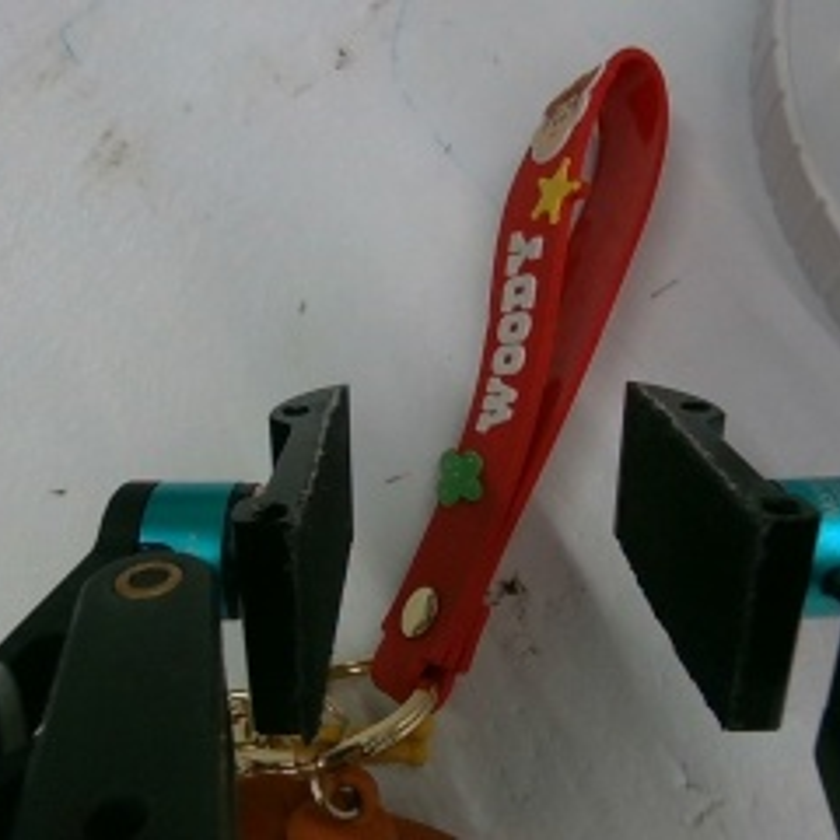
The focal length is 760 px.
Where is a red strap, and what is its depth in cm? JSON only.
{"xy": [572, 218], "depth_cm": 11.8}
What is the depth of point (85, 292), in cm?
15.7
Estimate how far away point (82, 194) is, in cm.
16.5
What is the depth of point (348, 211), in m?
0.146
